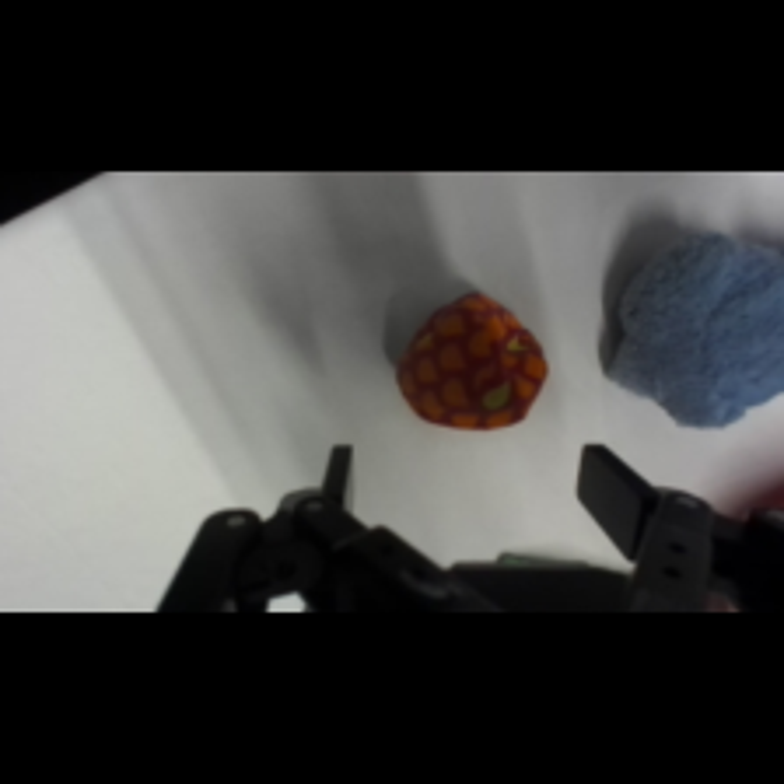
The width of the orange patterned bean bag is 5.6 centimeters.
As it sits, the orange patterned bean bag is 6.1 centimeters tall.
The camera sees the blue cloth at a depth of 17.4 centimeters.
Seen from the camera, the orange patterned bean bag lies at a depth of 16.6 centimeters.
